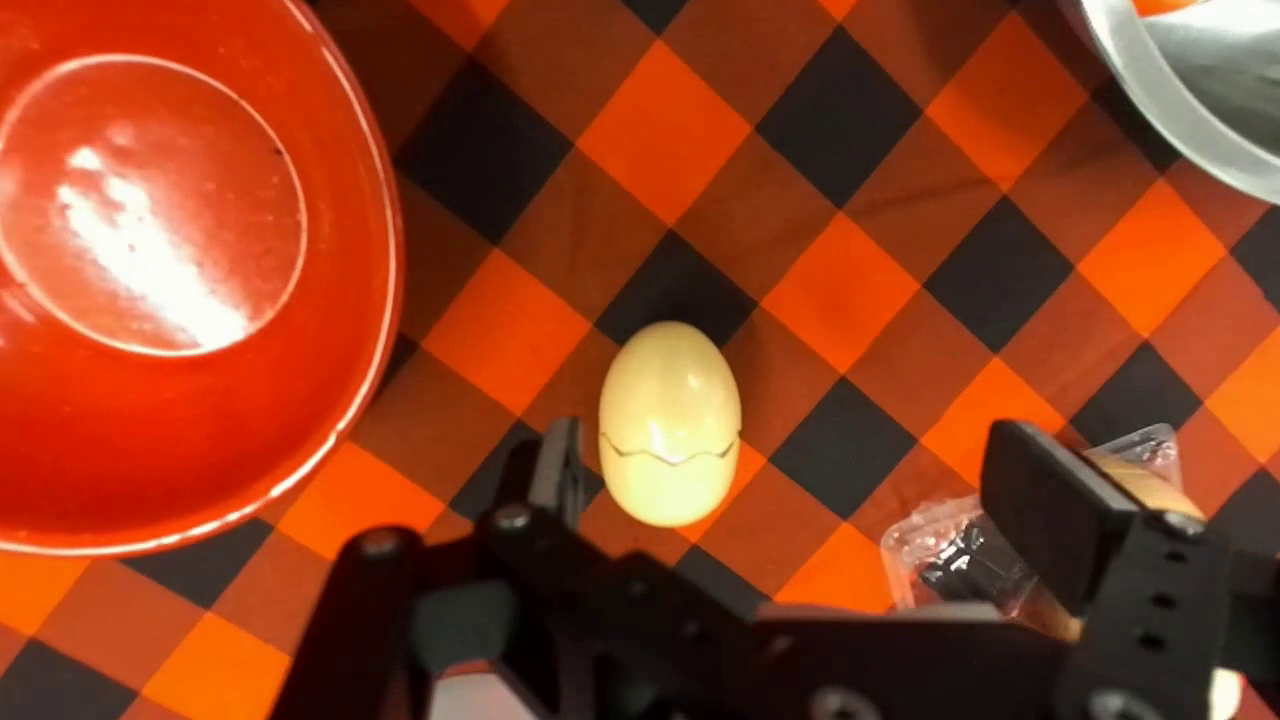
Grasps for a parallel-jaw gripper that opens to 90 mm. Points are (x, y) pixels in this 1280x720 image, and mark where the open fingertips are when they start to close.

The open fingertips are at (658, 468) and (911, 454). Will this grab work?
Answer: No

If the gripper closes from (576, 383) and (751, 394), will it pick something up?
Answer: Yes

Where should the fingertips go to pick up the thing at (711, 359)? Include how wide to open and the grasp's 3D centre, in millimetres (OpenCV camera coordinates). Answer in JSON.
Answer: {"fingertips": [[564, 410], [759, 405]], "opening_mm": 62, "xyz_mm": [6, 14, 231]}

